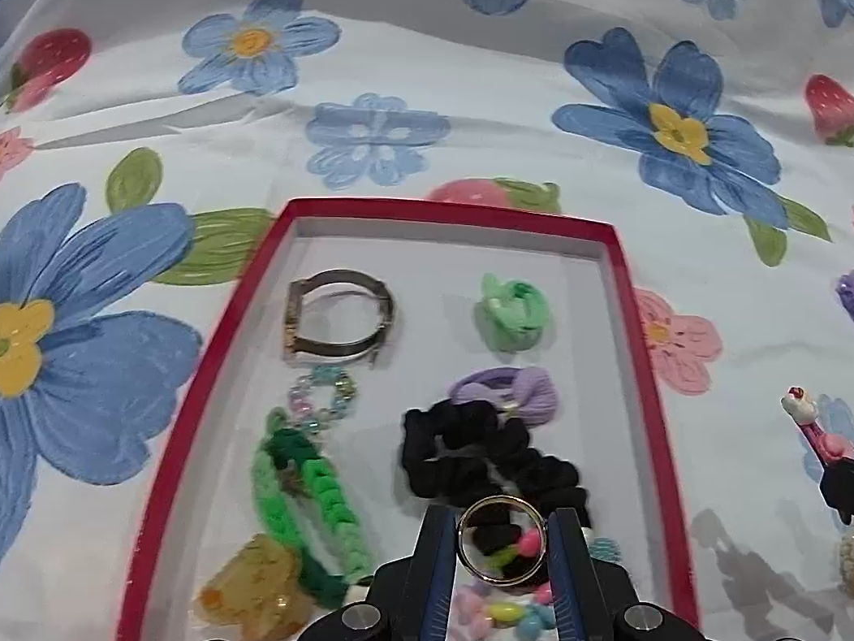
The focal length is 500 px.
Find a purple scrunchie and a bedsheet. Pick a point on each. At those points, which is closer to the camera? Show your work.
Purple scrunchie: at (524, 391), depth ≈ 23.3 cm
Bedsheet: at (588, 38), depth ≈ 40.8 cm
Compare the depths: 23.3 < 40.8
Closer to the camera: purple scrunchie
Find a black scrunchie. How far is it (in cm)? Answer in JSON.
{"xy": [547, 482], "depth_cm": 20.3}
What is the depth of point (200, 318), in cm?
23.5
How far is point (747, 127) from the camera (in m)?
0.487
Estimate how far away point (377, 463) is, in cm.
21.7
